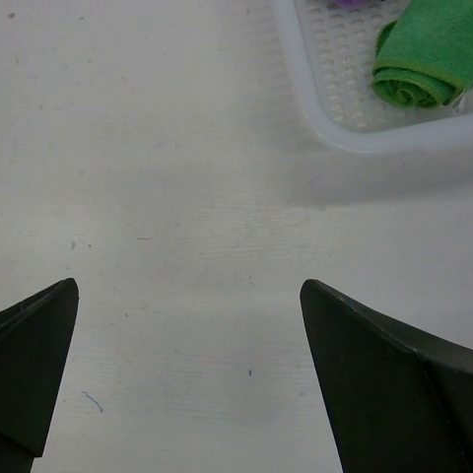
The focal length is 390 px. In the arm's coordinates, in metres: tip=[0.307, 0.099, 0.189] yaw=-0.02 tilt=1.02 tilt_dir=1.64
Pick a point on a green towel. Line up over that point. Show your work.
Green towel: at (441, 48)
Where the gripper would land: (221, 293)
Error right in the image ≈ 0.154 m
Error up in the image ≈ 0.162 m
Image right, in the arm's axes = (cos(yaw), sin(yaw)) = (cos(-0.02), sin(-0.02)) = (1.000, -0.020)
Image up, in the arm's axes = (-sin(yaw), cos(yaw)) = (0.020, 1.000)
Move = error right × image right + error up × image up = 0.154 × (1.000, -0.020) + 0.162 × (0.020, 1.000) = (0.157, 0.159) m
New position = tip + move = (0.307, 0.099) + (0.157, 0.159) = (0.464, 0.258) m
Distance to move = √(0.157² + 0.159²) = 0.223 m
Lined up already (within 0.02 m)? 0.223 ≥ 0.02, so no
